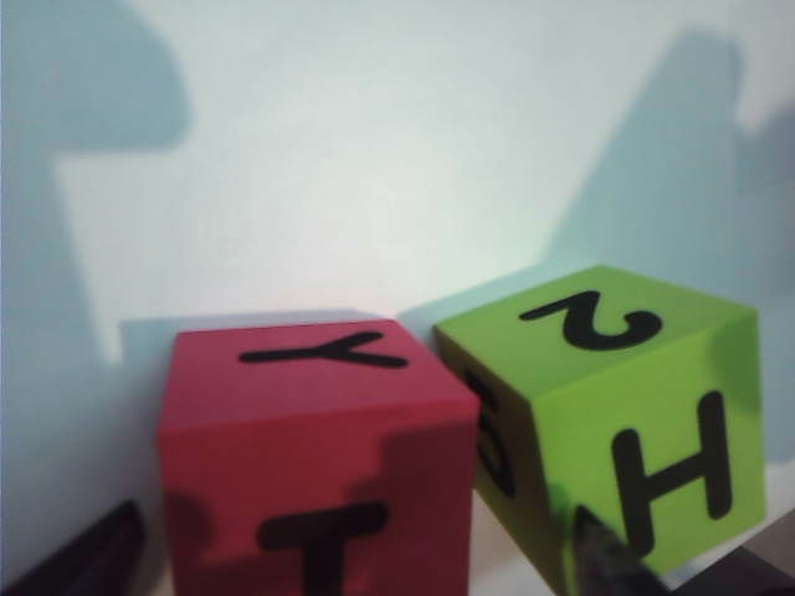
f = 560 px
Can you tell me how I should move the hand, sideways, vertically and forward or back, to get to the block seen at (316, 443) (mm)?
Left: 5 mm, up: 19 mm, back: 1 mm

